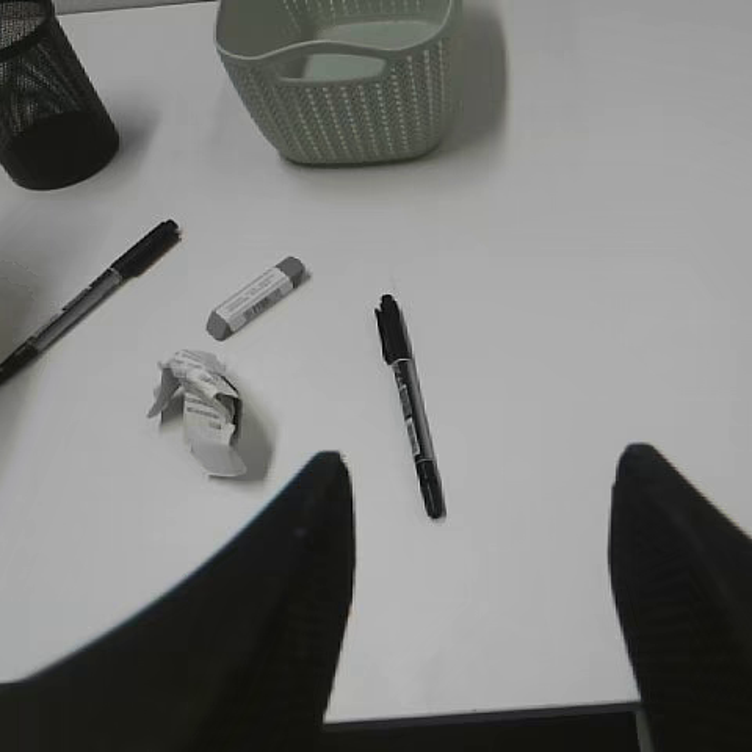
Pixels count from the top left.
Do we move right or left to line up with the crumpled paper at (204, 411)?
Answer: Left
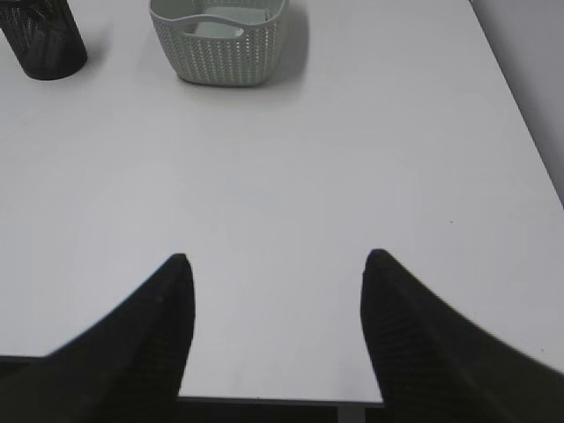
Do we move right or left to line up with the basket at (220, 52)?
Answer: Left
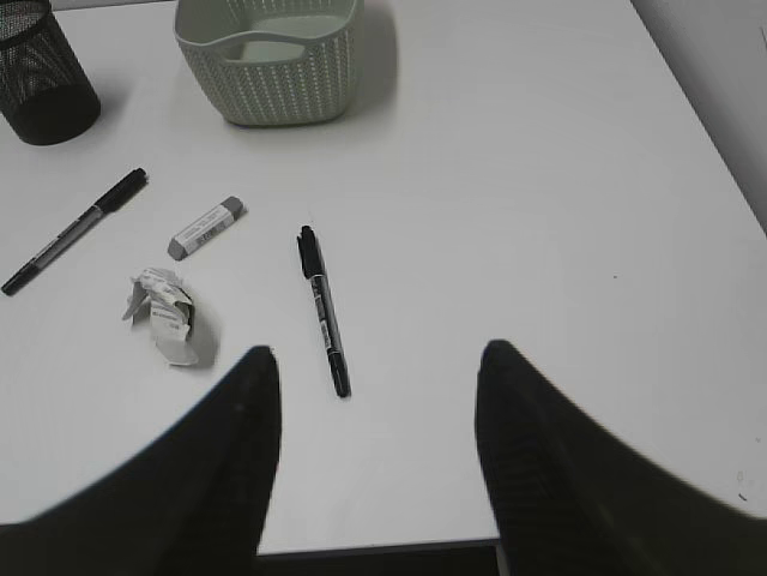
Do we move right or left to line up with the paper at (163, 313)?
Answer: Left
